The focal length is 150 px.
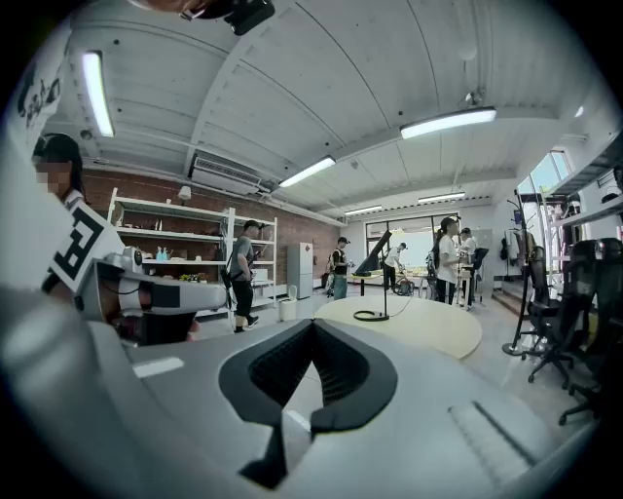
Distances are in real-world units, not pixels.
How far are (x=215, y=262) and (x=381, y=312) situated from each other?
2.44m

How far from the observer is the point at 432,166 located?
211.9cm

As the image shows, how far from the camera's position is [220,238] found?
2.29 m

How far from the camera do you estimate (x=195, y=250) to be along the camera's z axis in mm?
2336

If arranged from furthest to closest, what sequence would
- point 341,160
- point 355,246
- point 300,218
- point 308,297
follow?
point 355,246 → point 300,218 → point 308,297 → point 341,160

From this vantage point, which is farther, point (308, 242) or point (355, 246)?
point (355, 246)

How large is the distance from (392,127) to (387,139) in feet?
0.72

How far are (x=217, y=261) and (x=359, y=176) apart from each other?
3.18m

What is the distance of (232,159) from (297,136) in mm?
1139

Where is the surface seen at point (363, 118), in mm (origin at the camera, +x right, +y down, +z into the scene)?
(616, -1616, 1426)

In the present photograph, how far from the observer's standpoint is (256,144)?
1.91 m

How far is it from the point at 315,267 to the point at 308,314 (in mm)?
2227

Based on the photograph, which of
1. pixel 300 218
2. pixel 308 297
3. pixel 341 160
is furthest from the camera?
pixel 300 218

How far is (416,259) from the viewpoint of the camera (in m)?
4.36

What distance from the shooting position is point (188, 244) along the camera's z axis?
2.25 m

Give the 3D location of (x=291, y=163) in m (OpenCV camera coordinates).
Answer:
(-0.409, -1.550, 2.446)

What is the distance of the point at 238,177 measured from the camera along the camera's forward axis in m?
2.43

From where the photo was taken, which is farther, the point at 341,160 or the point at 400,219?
the point at 400,219

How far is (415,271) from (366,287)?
1767mm

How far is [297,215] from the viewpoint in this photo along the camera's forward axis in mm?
4361

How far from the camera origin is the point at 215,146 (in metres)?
1.80

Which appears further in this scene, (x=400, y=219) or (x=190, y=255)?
(x=400, y=219)

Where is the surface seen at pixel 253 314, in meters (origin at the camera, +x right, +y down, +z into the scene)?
(-1.104, 1.206, 2.446)
